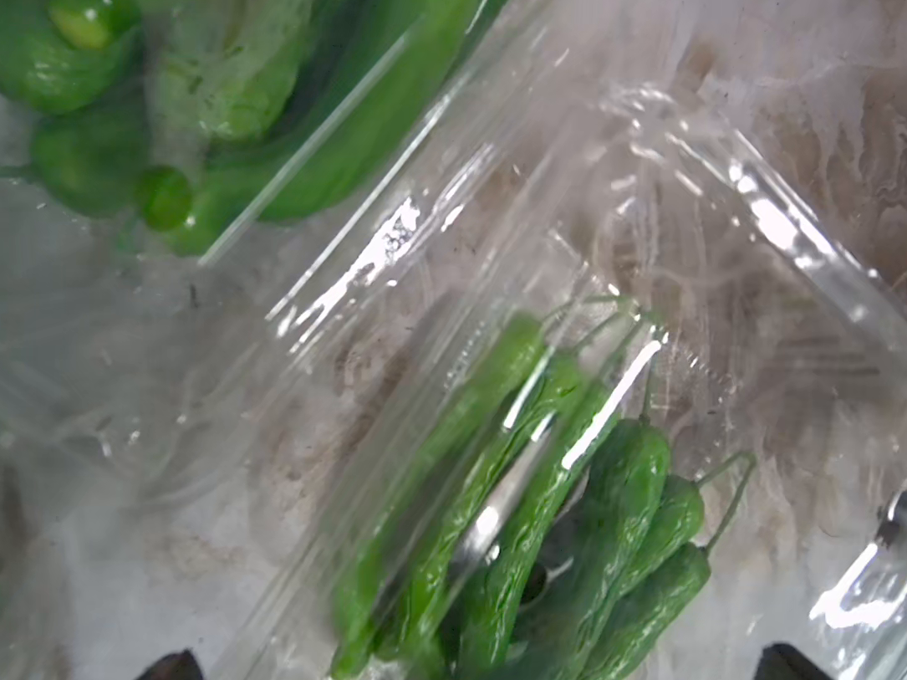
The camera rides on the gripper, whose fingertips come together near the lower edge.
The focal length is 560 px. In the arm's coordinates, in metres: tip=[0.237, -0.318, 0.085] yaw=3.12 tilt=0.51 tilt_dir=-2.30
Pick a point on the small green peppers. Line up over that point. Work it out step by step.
Small green peppers: at (522, 532)
Spot straight below the gripper: (404, 532)
Gap right in the image ≈ 0.029 m
Gap up in the image ≈ 0.001 m
Image right, in the arm's axes = (cos(yaw), sin(yaw)) = (cos(3.12), sin(3.12)) = (-1.000, 0.022)
Image up, in the arm's axes = (-sin(yaw), cos(yaw)) = (-0.022, -1.000)
Move = gap right × image right + gap up × image up = 0.029 × (-1.000, 0.022) + 0.001 × (-0.022, -1.000) = (-0.029, 0.000) m
Goal = tip + move = (0.237, -0.318) + (-0.029, 0.000) = (0.208, -0.318) m
Length of the move = √((-0.029)² + 0.000²) = 0.029 m
Lined up before the move (within 0.02 m)? 0.029 ≥ 0.02, so no
